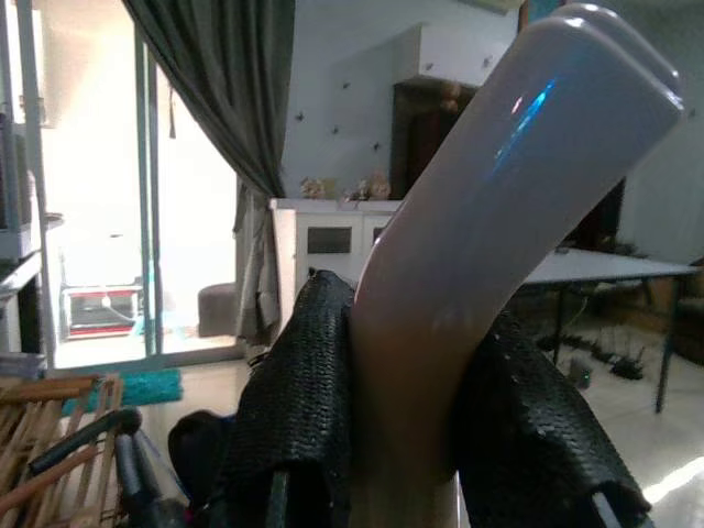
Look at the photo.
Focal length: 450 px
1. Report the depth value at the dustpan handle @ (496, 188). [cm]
Maybe 6.3 cm.
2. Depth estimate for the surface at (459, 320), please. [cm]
6.6 cm or so.
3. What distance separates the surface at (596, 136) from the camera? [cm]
Roughly 6.2 cm from the viewpoint.
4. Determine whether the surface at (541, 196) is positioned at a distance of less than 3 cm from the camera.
no
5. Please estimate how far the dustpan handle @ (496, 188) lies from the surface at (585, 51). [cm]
The distance is about 2.2 cm.
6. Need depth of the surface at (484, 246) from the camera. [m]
That's 0.064 m.
